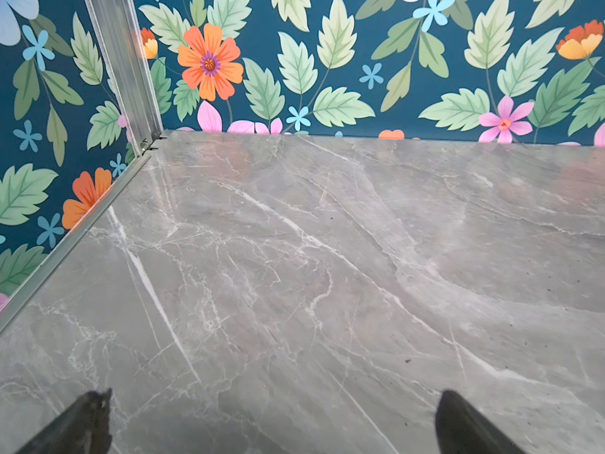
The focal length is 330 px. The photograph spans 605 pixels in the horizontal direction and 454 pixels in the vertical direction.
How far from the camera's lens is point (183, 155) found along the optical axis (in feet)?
1.281

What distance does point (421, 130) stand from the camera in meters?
0.447

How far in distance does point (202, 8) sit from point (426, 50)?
0.870 ft

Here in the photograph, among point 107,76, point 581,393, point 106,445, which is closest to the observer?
point 106,445

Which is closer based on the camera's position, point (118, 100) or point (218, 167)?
point (218, 167)

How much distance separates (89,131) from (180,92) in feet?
0.419

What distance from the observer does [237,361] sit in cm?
20.4

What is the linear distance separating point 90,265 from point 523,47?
48.1 centimetres

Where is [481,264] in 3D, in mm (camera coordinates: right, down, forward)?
(135, 27, 268)

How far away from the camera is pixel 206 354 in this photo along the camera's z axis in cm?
20.7

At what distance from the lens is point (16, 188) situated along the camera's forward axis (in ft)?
0.953

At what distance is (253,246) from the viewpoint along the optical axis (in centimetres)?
27.9

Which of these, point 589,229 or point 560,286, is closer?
point 560,286

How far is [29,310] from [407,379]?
0.856 ft

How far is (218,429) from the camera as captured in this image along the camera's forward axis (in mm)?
176

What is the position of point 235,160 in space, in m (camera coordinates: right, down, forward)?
(-0.080, -0.073, 0.381)

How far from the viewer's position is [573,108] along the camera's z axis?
1.367 ft

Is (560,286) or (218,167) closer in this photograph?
(560,286)

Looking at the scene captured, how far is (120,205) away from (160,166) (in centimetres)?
7.2

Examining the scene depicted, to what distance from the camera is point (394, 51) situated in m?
0.395

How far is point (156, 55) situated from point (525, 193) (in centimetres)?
44.8

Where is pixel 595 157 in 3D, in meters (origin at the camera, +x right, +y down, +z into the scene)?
(0.310, -0.070, 0.386)

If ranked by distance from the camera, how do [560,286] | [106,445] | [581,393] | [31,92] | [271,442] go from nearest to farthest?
[106,445] < [271,442] < [581,393] < [560,286] < [31,92]
